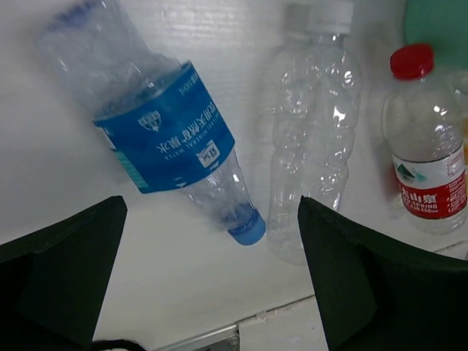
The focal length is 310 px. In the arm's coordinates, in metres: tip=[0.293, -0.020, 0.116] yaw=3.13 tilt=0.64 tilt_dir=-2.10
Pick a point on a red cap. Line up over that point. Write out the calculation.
Red cap: pixel (411, 63)
Spot straight below the gripper: (182, 169)
Error right in the picture ≈ 0.204 m
Error up in the picture ≈ 0.063 m
Picture right, in the arm's axes = (cos(yaw), sin(yaw)) = (cos(3.13), sin(3.13)) = (-1.000, 0.012)
Picture up, in the arm's axes = (-sin(yaw), cos(yaw)) = (-0.012, -1.000)
Move = error right × picture right + error up × picture up = 0.204 × (-1.000, 0.012) + 0.063 × (-0.012, -1.000) = (-0.205, -0.061) m
New position = tip + move = (0.293, -0.020) + (-0.205, -0.061) = (0.088, -0.081) m
Length of the move = √((-0.205)² + (-0.061)²) = 0.214 m
Lined up already (within 0.02 m)? 0.214 ≥ 0.02, so no
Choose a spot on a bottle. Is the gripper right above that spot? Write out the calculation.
Bottle: pixel (150, 102)
Spot straight below the gripper: (182, 169)
Error right in the picture ≈ -0.019 m
Error up in the picture ≈ 0.044 m
Picture right, in the arm's axes = (cos(yaw), sin(yaw)) = (cos(3.13), sin(3.13)) = (-1.000, 0.012)
Picture up, in the arm's axes = (-sin(yaw), cos(yaw)) = (-0.012, -1.000)
Move = error right × picture right + error up × picture up = -0.019 × (-1.000, 0.012) + 0.044 × (-0.012, -1.000) = (0.018, -0.044) m
New position = tip + move = (0.293, -0.020) + (0.018, -0.044) = (0.311, -0.064) m
Length of the move = √(0.018² + (-0.044)²) = 0.048 m
Lined up (within 0.02 m)? 0.048 ≥ 0.02, so no
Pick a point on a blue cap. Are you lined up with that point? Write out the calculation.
Blue cap: pixel (247, 234)
Spot straight below the gripper: (182, 169)
Error right in the picture ≈ 0.060 m
Error up in the picture ≈ -0.076 m
Picture right, in the arm's axes = (cos(yaw), sin(yaw)) = (cos(3.13), sin(3.13)) = (-1.000, 0.012)
Picture up, in the arm's axes = (-sin(yaw), cos(yaw)) = (-0.012, -1.000)
Move = error right × picture right + error up × picture up = 0.060 × (-1.000, 0.012) + (-0.076) × (-0.012, -1.000) = (-0.059, 0.077) m
New position = tip + move = (0.293, -0.020) + (-0.059, 0.077) = (0.234, 0.057) m
Length of the move = √((-0.059)² + 0.077²) = 0.097 m
Lined up (within 0.02 m)? 0.097 ≥ 0.02, so no
